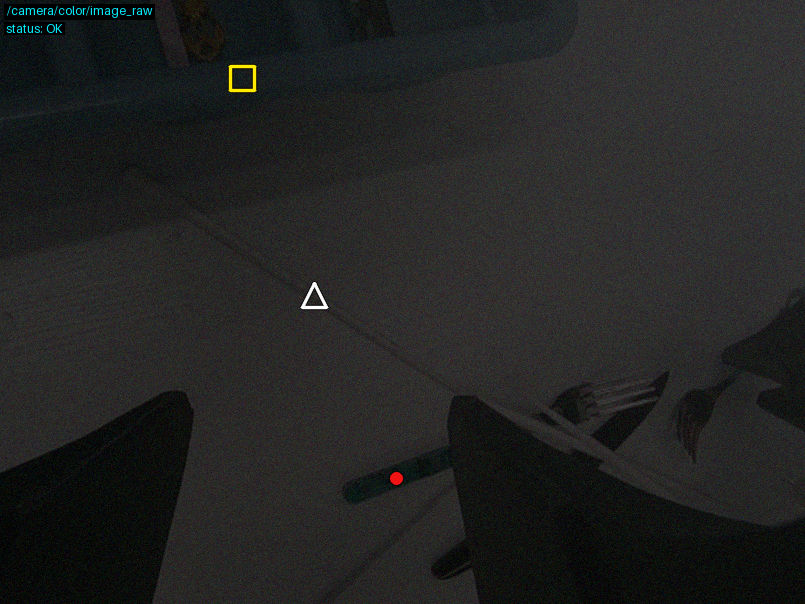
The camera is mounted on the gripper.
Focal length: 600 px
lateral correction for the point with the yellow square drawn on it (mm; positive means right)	-38
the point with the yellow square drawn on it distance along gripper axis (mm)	169
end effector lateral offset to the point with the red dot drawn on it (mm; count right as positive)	+37
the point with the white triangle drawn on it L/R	left
